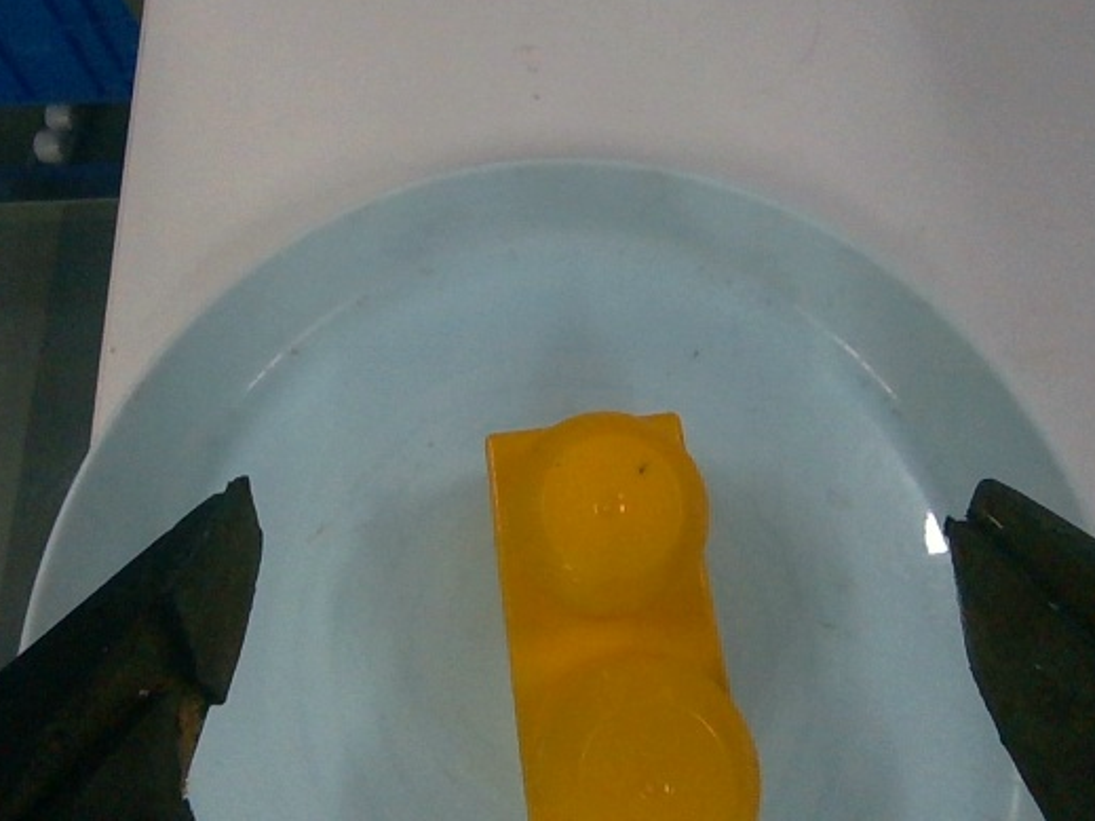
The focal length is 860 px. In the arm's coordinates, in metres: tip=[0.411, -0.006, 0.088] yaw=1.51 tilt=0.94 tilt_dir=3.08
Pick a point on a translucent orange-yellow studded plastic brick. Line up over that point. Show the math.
Translucent orange-yellow studded plastic brick: pixel (621, 632)
Spot straight below the gripper: (595, 536)
Gap right in the image ≈ 0.003 m
Gap up in the image ≈ -0.010 m
Image right, in the arm's axes = (cos(yaw), sin(yaw)) = (cos(1.51), sin(1.51)) = (0.061, 0.998)
Image up, in the arm's axes = (-sin(yaw), cos(yaw)) = (-0.998, 0.061)
Move = gap right * image right + gap up * image up = 0.003 * (0.061, 0.998) + (-0.010) * (-0.998, 0.061) = (0.010, 0.002) m
Target = tip + move = (0.411, -0.006) + (0.010, 0.002) = (0.421, -0.004) m
Length of the move = sqrt(0.010^2 + 0.002^2) = 0.010 m
Lined up already (within 0.02 m)? 0.010 < 0.02, so yes
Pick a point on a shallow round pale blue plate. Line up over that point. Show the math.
Shallow round pale blue plate: pixel (342, 421)
Spot straight below the gripper: (595, 536)
Gap right in the image ≈ -0.045 m
Gap up in the image ≈ 0.033 m
Image right, in the arm's axes = (cos(yaw), sin(yaw)) = (cos(1.51), sin(1.51)) = (0.061, 0.998)
Image up, in the arm's axes = (-sin(yaw), cos(yaw)) = (-0.998, 0.061)
Move = gap right * image right + gap up * image up = -0.045 * (0.061, 0.998) + 0.033 * (-0.998, 0.061) = (-0.036, -0.043) m
Target = tip + move = (0.411, -0.006) + (-0.036, -0.043) = (0.375, -0.049) m
Length of the move = sqrt((-0.036)^2 + (-0.043)^2) = 0.056 m
Lined up already (within 0.02 m)? 0.056 >= 0.02, so no
